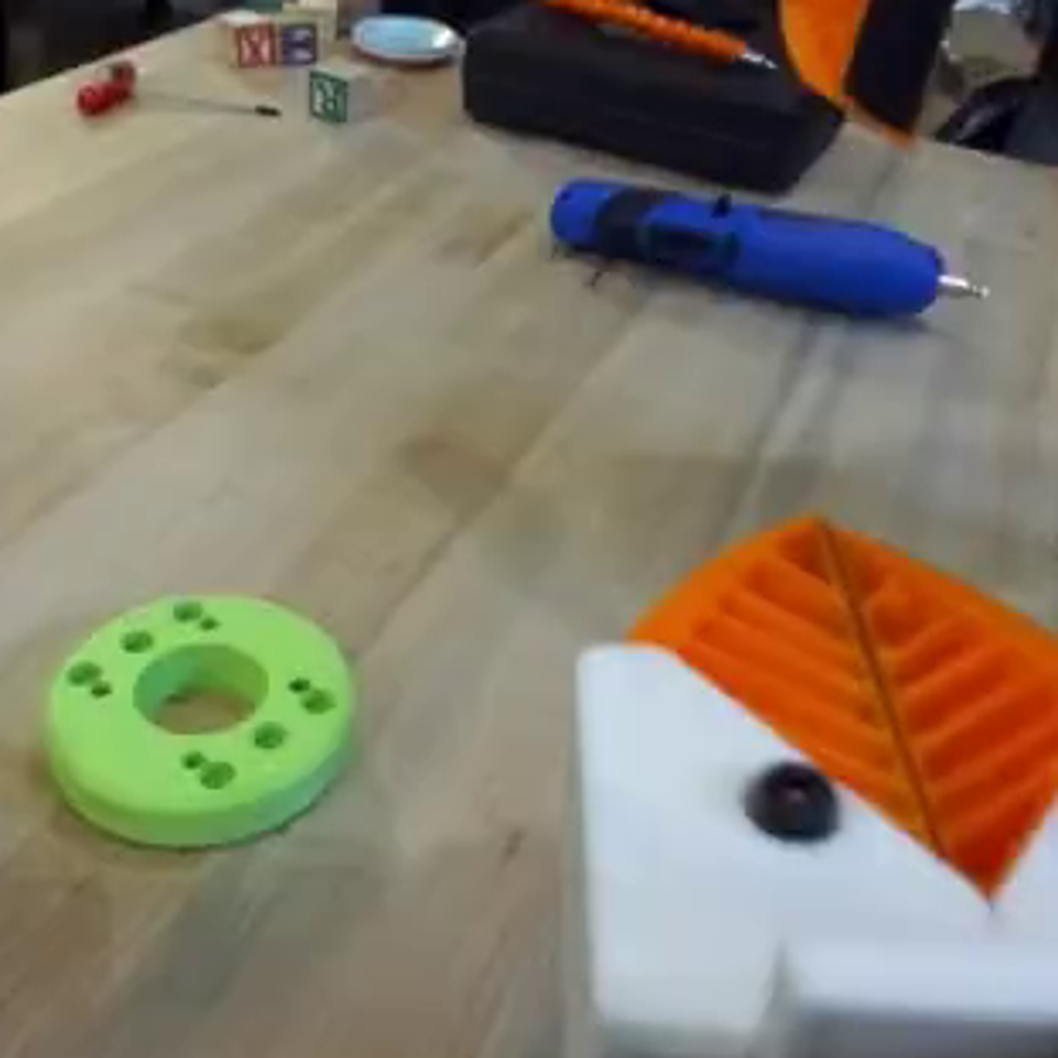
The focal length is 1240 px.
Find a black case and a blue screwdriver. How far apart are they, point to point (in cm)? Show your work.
Black case: at (651, 83), depth ≈ 77.1 cm
Blue screwdriver: at (750, 246), depth ≈ 64.0 cm
Gap across the image ≈ 13.4 cm
Depth gap = 77.1 - 64.0 = 13.1 cm
Total distance = √(gap across the image² + depth gap²) = √(13.4² + 13.1²) = 18.7 cm
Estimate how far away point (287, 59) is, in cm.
90.3
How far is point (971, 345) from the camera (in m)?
0.641
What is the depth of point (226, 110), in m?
0.821
